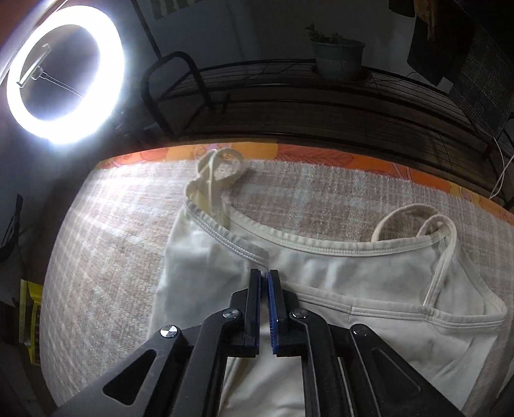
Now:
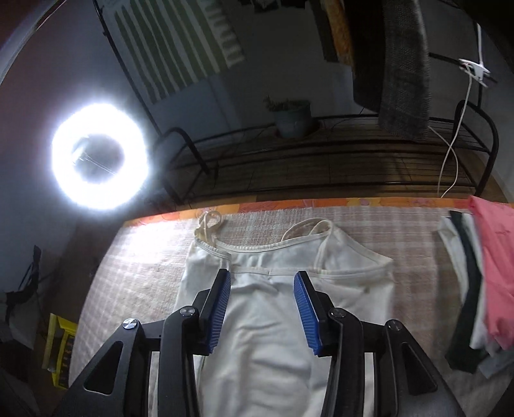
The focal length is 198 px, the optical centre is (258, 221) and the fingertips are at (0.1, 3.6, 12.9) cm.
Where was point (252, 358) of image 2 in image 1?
out of view
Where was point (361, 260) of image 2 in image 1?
[472, 296]
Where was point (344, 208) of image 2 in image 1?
[450, 198]
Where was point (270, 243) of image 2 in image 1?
[348, 237]
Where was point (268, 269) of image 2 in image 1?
[350, 301]
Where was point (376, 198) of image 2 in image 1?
[475, 193]
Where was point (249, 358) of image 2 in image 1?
out of view
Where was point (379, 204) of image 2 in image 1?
[480, 205]
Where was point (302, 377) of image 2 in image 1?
out of view
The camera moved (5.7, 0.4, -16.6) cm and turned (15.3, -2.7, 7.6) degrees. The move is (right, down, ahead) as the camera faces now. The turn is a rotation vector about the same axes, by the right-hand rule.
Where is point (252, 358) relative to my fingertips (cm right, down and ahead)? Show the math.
In image 1: out of view, so can't triangulate
Estimated depth ≈ 18.2 cm
Right of the camera ≈ -0.7 cm
Down from the camera ≈ 15.3 cm
Offset = (right, down, depth) − fingertips = (-0.7, 15.3, 18.2) − (0.1, 3.6, 12.9) = (-0.8, 11.7, 5.3) cm
Between the fingers? no
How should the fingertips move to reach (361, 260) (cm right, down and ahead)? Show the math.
In image 1: (472, 296)
Lens distortion: too large to triangulate
Estimated depth ≈ 21.4 cm
Right of the camera ≈ 12.5 cm
Down from the camera ≈ 4.8 cm
Offset = (right, down, depth) − fingertips = (12.5, 4.8, 21.4) − (0.1, 3.6, 12.9) = (12.4, 1.2, 8.5) cm
Between the fingers? no
